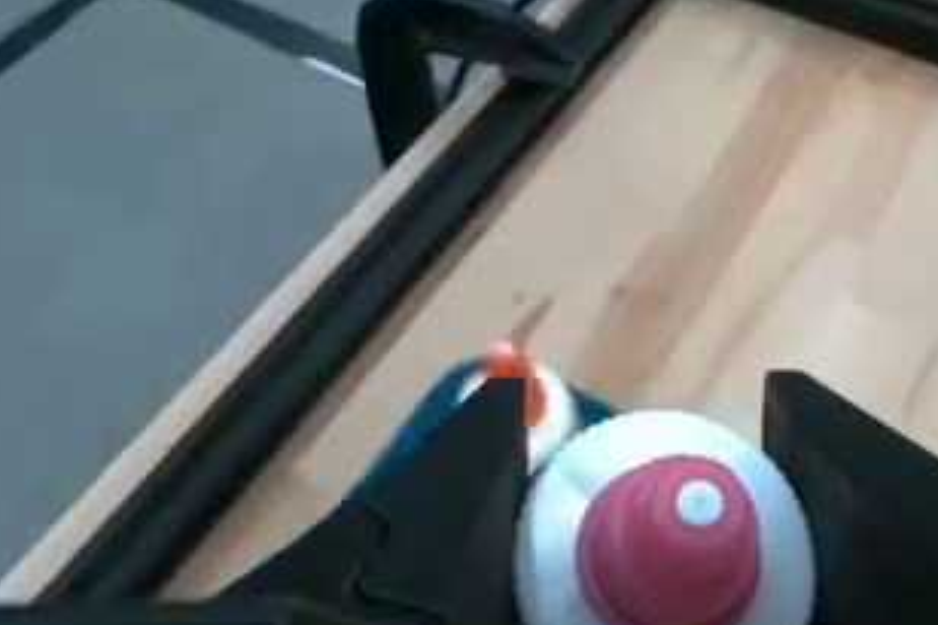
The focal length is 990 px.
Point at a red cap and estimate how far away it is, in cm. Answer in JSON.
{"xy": [665, 550], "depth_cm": 7.8}
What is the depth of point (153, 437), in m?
0.331
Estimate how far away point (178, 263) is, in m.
1.389
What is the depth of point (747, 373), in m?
0.346
